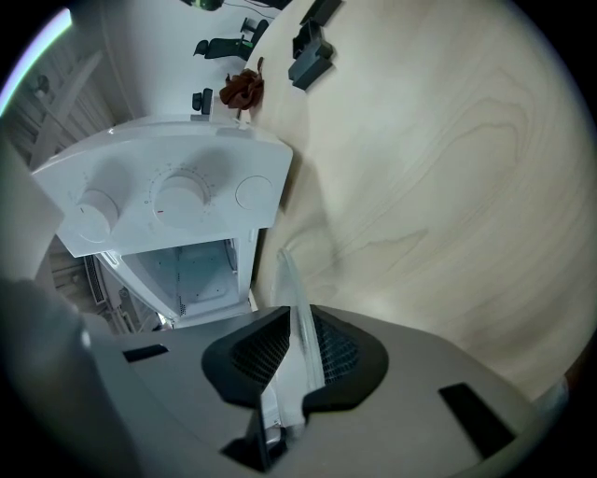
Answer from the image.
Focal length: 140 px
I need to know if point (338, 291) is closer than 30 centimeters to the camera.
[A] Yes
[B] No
A

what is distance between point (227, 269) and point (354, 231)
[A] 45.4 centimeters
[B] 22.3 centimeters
A

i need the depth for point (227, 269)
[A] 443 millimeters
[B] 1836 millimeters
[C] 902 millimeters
A

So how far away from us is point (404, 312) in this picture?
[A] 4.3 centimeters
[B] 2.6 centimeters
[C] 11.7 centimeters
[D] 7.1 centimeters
D

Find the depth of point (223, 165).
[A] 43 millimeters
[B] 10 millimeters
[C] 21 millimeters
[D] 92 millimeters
D

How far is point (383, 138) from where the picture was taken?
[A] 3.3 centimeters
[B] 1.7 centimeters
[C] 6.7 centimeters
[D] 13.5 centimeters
C

